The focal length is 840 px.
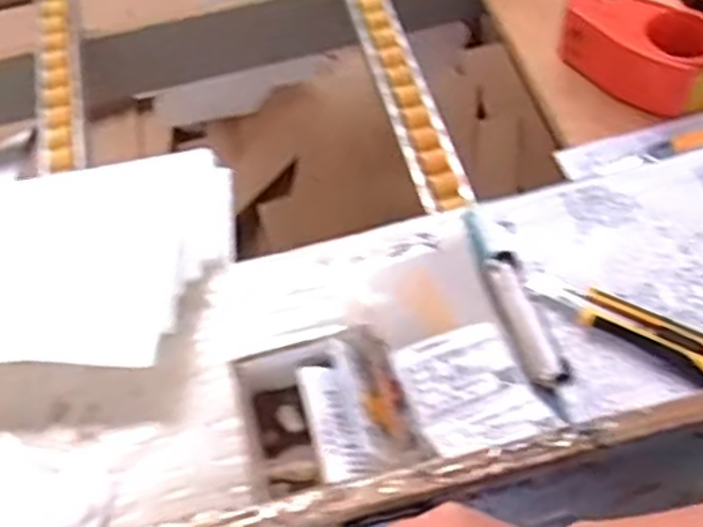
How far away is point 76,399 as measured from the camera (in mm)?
633

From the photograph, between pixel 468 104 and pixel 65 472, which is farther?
pixel 468 104

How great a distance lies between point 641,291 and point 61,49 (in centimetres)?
65.5

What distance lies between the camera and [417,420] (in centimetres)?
59.4

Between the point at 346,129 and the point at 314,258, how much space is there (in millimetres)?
947

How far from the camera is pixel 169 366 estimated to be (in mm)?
650

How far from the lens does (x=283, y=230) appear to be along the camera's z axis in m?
1.48

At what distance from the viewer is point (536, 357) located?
0.62m

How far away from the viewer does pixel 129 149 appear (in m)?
1.56

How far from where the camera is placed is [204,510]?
1.871 feet

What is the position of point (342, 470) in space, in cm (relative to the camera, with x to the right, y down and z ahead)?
(-0.6, 13.0, 52.8)

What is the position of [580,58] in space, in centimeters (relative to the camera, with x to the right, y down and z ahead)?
(22.9, -20.5, 84.6)

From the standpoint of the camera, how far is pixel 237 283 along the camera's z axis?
0.69 m

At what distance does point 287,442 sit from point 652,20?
538 mm

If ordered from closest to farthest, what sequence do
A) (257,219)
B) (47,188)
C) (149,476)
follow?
(149,476) → (47,188) → (257,219)

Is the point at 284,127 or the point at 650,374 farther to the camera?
the point at 284,127

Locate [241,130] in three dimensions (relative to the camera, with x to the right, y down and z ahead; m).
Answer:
(-0.207, -0.250, 1.576)

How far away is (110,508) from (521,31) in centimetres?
62.5

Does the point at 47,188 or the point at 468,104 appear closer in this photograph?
the point at 47,188

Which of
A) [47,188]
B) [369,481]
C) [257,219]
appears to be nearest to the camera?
[369,481]

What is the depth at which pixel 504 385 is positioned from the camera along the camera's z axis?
60.9cm

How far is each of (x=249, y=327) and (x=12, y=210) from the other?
255mm

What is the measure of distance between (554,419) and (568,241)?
0.538 ft
